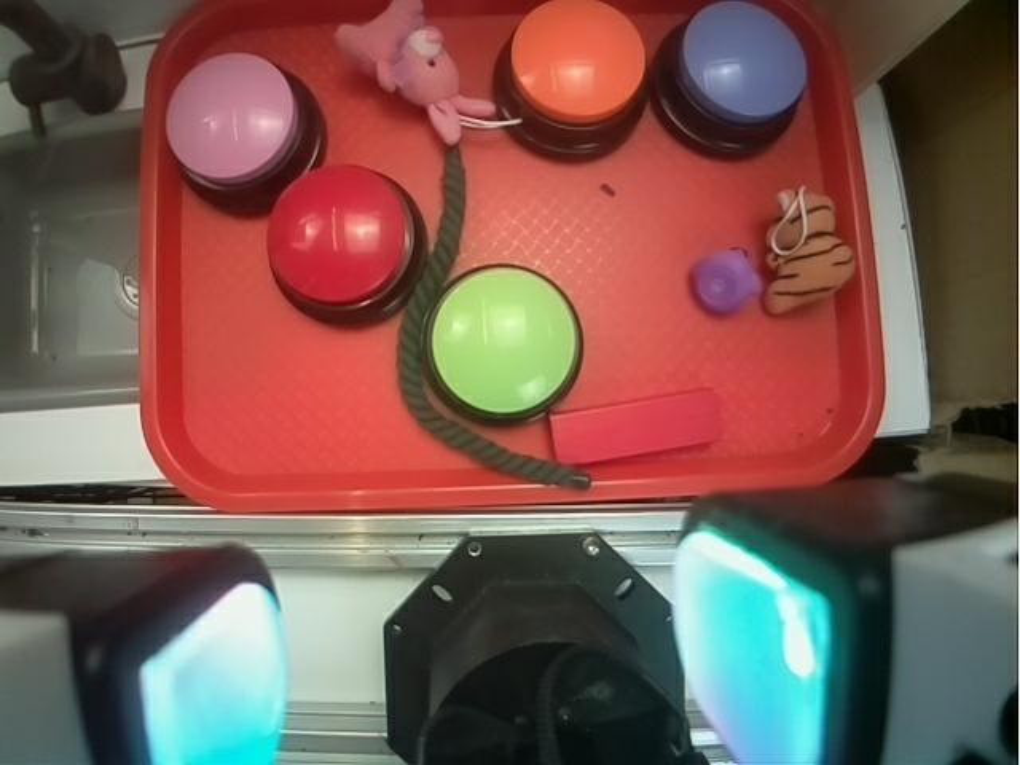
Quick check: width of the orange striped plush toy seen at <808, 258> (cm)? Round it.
Roughly 4 centimeters.

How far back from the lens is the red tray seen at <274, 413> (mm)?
Roughly 286 millimeters.

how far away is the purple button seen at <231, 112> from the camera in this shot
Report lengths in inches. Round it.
Roughly 10 inches.

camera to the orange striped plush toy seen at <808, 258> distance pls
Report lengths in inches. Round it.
Roughly 10 inches.

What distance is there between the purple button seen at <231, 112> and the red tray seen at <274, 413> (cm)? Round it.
Roughly 16 centimeters.

